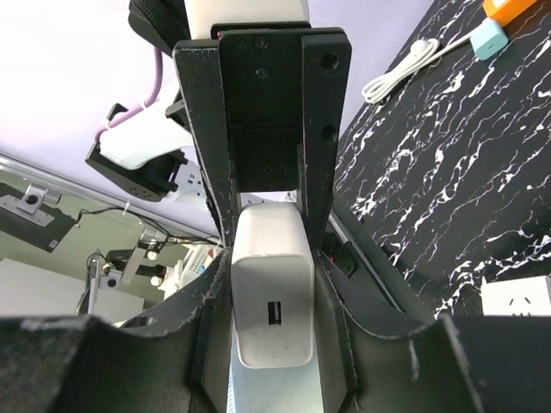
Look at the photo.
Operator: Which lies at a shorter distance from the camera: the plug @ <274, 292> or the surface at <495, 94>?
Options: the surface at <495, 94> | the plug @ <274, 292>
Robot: the plug @ <274, 292>
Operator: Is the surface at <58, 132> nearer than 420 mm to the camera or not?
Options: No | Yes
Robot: No
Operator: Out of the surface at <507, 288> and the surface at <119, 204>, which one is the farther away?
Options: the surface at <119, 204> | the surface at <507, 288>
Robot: the surface at <119, 204>
